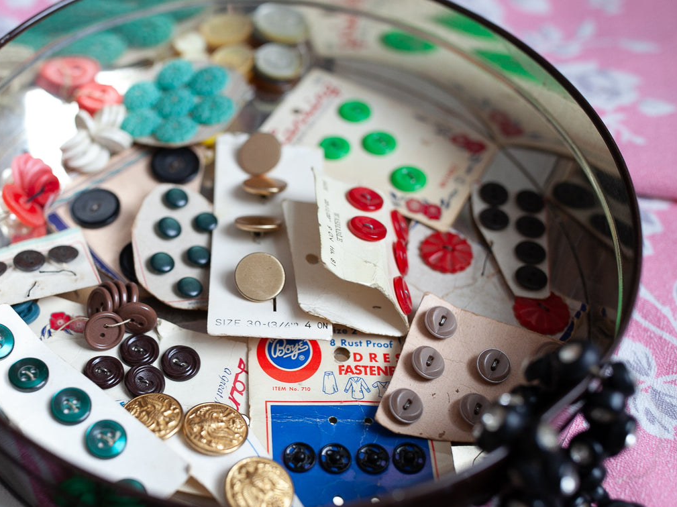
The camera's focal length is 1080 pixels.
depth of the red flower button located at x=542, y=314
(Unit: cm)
37.4 centimeters.
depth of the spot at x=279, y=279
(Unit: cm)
35.9 centimeters.
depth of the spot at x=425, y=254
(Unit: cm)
39.0 centimeters.
